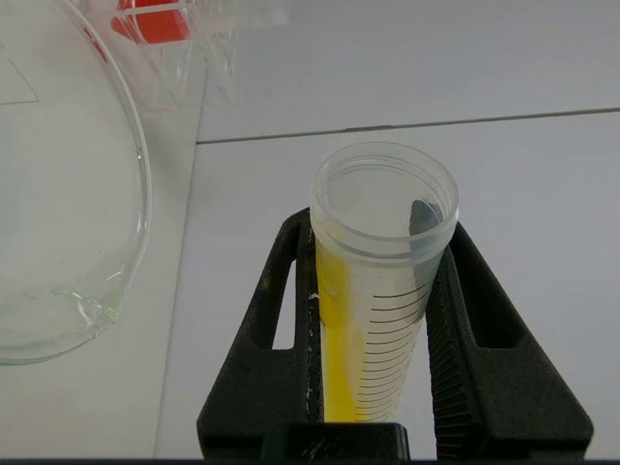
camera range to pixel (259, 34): 47 centimeters
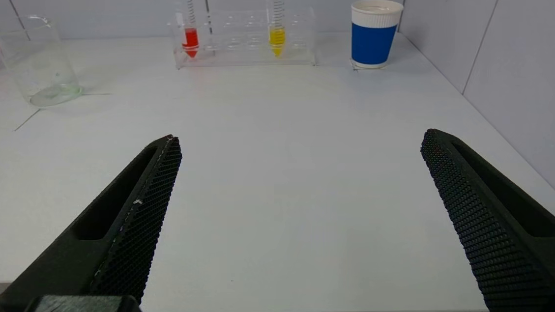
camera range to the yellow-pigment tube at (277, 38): 52 centimeters
